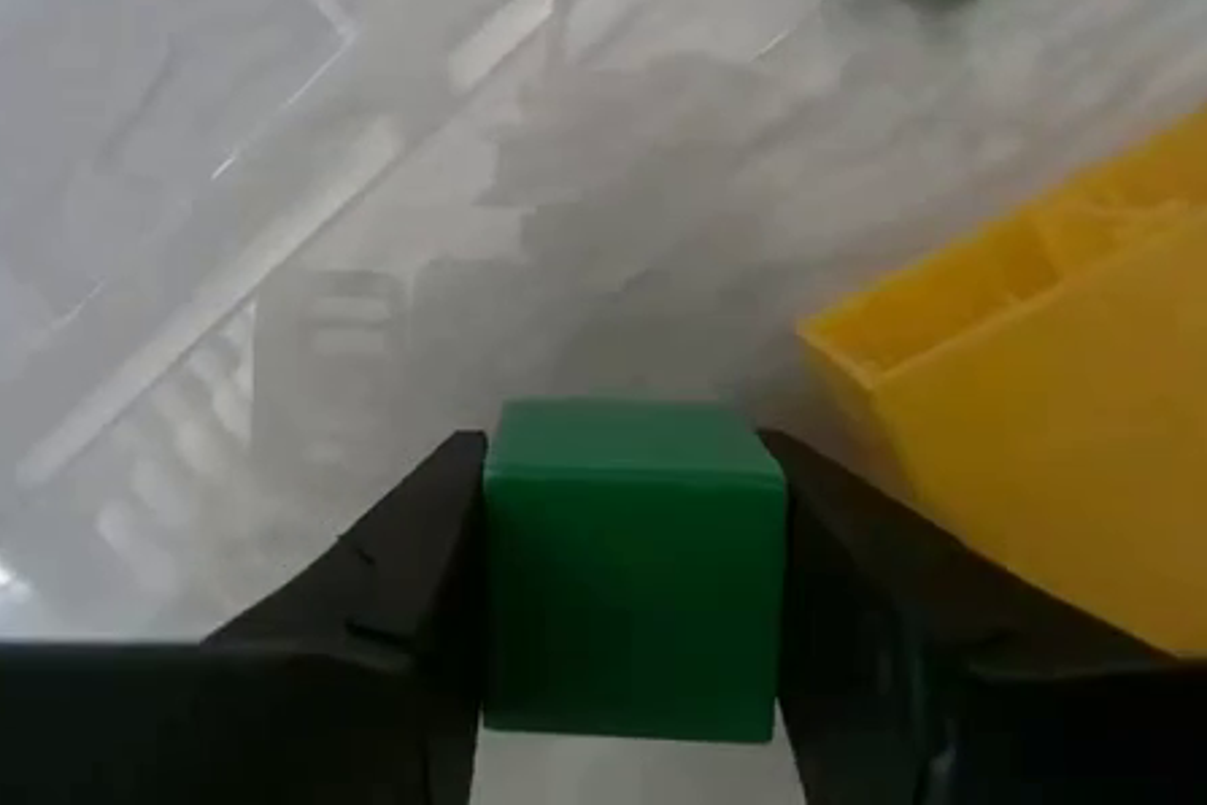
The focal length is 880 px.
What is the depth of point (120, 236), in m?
0.121
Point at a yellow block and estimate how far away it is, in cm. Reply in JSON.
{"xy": [1100, 374], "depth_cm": 7.7}
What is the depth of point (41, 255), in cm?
12.3
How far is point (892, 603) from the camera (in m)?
0.065
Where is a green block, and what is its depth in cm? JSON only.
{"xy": [630, 484], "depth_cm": 8.3}
